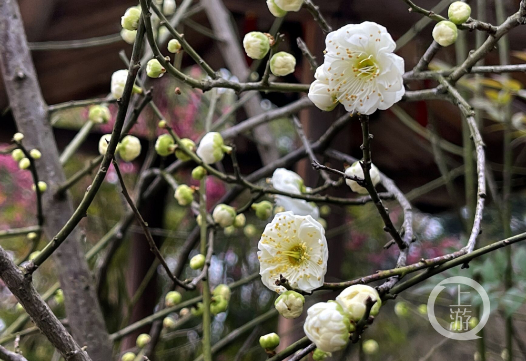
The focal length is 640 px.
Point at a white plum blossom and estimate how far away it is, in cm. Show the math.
Position in the image: (361, 68)
Edges: (356, 24), (367, 114)
Size in pixels = √((367 − 356)² + (114 − 24)²) = 91 px
Physical size ≈ 2.5 cm
Depth = focal length × physical size / size in pixels = 640 × 2.5 / 91 = 17.6 cm
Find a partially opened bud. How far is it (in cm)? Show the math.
Position in the image: (212, 148)
Edges: (203, 162), (220, 134)
Size in pixels = √((220 − 203)² + (162 − 134)²) = 33 px
Physical size ≈ 1.2 cm
Depth = focal length × physical size / size in pixels = 640 × 1.2 / 33 = 23.3 cm
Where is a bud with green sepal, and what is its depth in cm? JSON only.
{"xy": [290, 304], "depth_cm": 17.0}
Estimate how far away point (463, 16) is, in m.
0.192
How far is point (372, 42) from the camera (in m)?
0.180
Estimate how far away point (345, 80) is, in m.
0.183
